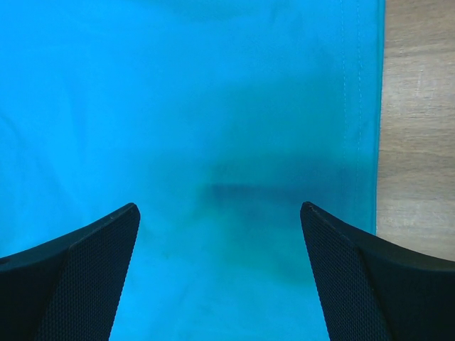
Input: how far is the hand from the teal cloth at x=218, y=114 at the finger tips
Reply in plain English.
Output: Straight-line range from the fingertips to the teal cloth at x=218, y=114: 2.7 inches.
